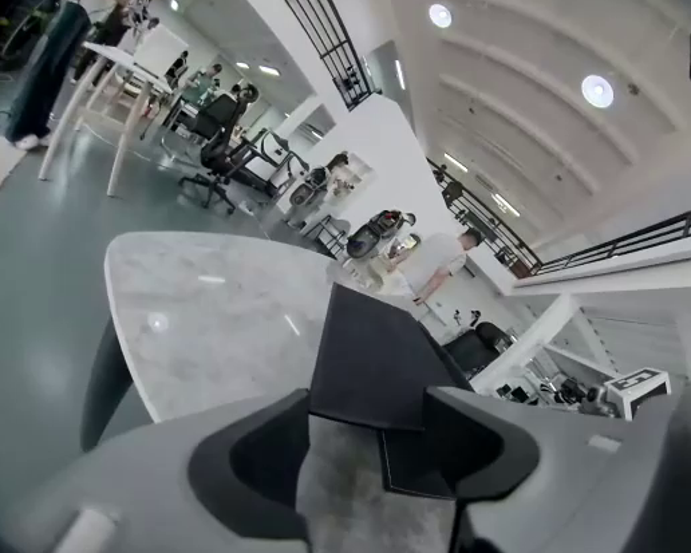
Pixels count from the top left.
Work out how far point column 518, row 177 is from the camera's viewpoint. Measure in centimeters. 521 cm.
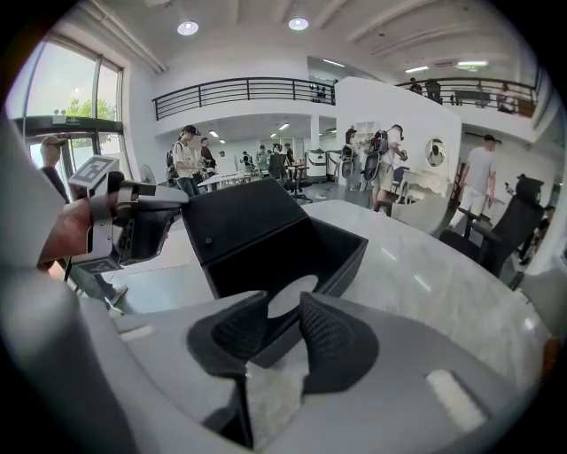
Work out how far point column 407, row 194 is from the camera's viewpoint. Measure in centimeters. 218 cm.
